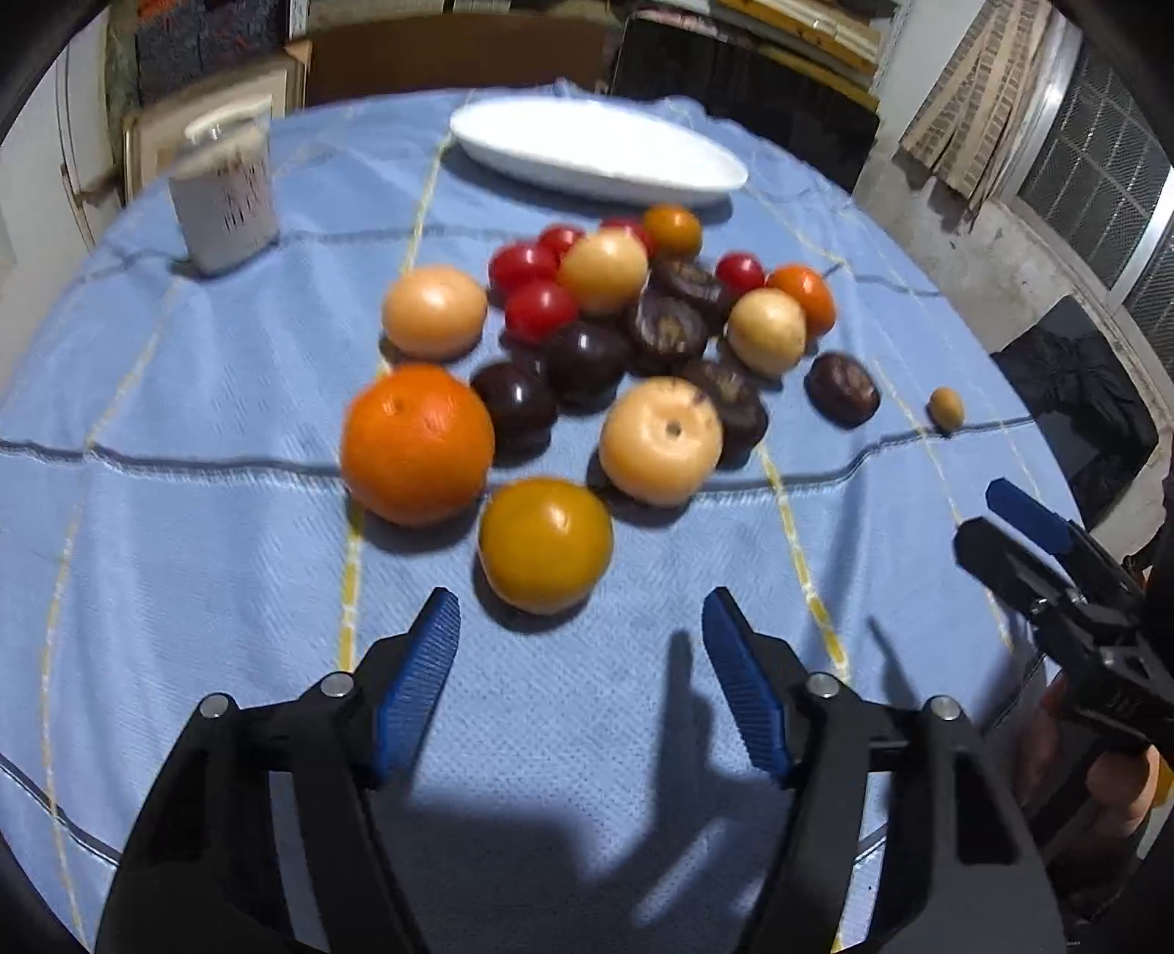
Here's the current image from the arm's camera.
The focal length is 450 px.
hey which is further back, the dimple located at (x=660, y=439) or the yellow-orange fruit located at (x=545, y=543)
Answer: the dimple
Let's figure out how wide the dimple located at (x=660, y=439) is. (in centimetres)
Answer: approx. 3.7 cm
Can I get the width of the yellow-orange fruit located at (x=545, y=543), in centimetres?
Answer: approx. 3.4 cm
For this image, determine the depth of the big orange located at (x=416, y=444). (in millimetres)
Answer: approx. 105 mm
